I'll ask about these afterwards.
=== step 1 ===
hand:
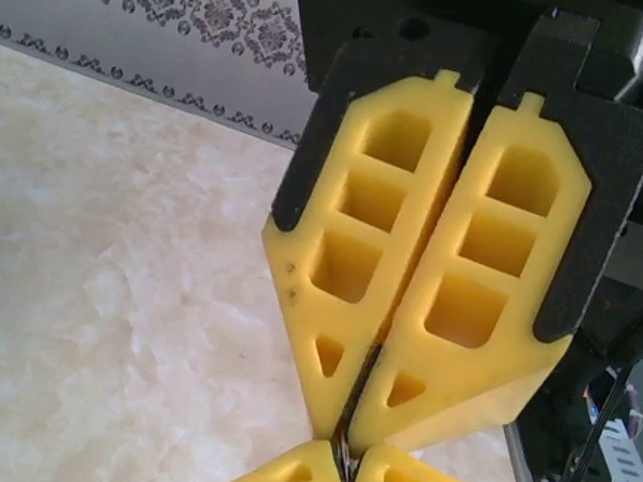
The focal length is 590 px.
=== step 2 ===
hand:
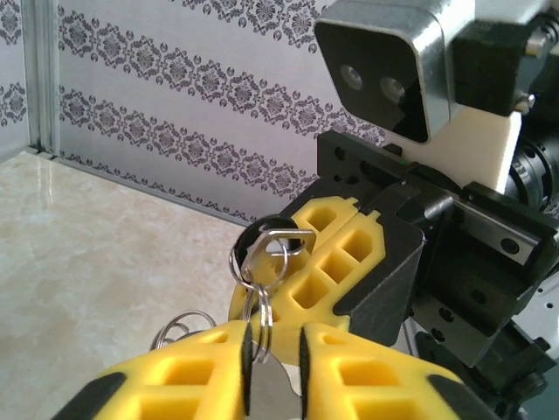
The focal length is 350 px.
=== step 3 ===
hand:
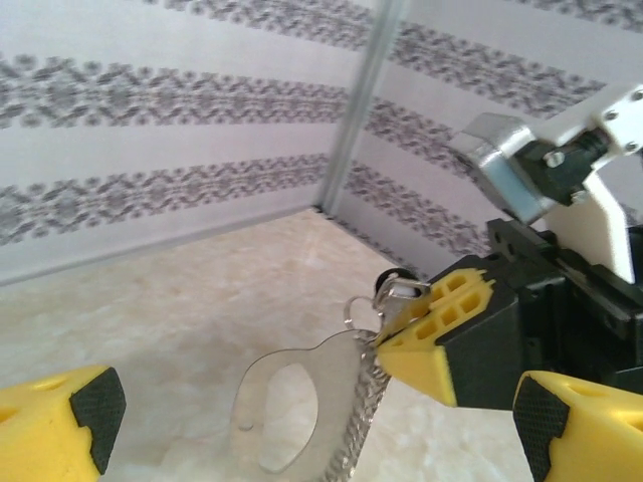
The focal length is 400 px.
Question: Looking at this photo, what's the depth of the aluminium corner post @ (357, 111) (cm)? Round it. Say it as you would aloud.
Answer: Seventy-eight centimetres.

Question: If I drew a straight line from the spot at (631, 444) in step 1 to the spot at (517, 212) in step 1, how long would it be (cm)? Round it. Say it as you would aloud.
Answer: Forty-eight centimetres.

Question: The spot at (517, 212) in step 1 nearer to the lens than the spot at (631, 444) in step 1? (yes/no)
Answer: Yes.

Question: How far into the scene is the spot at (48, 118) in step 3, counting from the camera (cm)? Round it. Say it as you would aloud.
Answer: Forty-one centimetres.

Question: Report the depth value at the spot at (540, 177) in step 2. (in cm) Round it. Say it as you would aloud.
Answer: Fifteen centimetres.

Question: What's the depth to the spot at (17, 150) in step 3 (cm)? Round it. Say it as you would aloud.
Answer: Forty centimetres.

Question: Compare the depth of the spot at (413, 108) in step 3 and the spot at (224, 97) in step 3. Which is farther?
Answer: The spot at (413, 108) in step 3.

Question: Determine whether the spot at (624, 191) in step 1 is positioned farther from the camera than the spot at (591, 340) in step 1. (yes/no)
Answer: No.

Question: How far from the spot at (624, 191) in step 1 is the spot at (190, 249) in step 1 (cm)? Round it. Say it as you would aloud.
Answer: Forty centimetres.

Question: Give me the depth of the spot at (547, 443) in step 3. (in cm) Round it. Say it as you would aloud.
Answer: Eight centimetres.

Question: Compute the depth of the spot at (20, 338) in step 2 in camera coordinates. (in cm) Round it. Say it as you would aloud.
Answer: Thirty-five centimetres.

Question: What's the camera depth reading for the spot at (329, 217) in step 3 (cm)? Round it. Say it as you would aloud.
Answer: Eighty-eight centimetres.

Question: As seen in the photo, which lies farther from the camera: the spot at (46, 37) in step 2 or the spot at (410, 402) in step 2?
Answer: The spot at (46, 37) in step 2.

